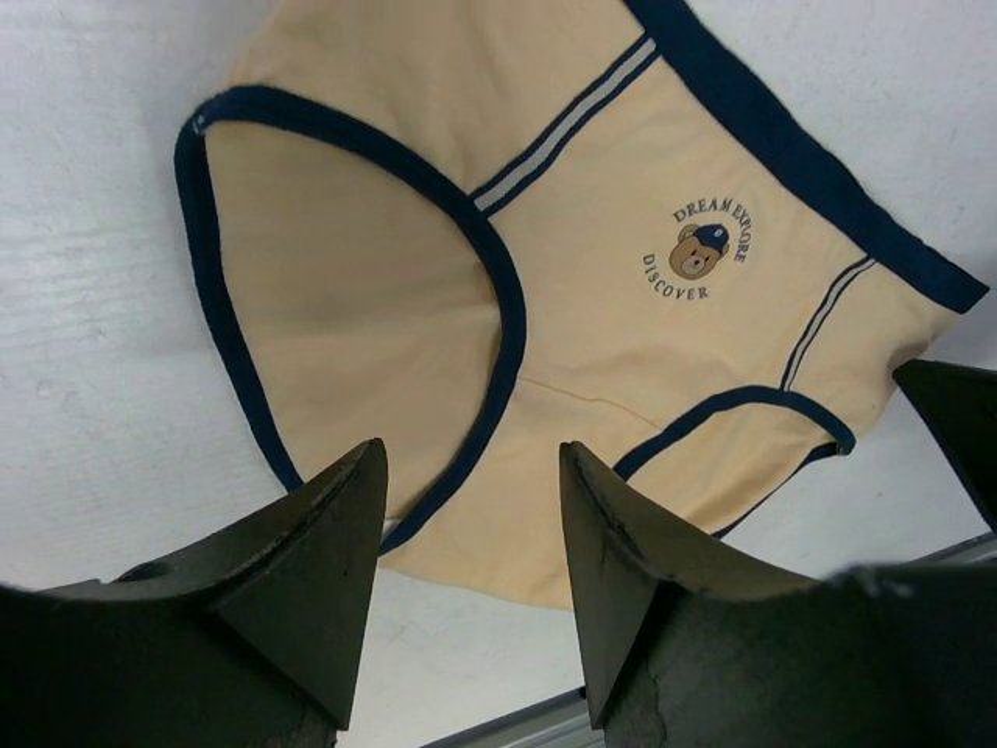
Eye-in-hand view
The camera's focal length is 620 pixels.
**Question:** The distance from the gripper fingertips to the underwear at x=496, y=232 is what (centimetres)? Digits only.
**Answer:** 7.1

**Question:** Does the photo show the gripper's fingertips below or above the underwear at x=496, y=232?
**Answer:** below

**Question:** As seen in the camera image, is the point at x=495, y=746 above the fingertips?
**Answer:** no

